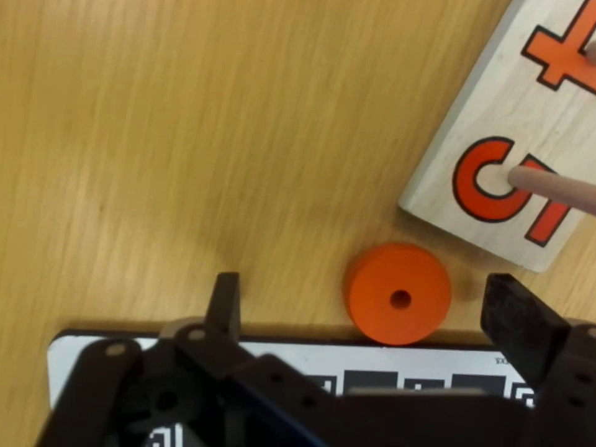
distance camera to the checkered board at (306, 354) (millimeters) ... 168
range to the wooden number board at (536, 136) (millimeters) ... 144
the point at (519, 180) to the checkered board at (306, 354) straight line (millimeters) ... 92
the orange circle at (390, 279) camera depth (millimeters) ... 156
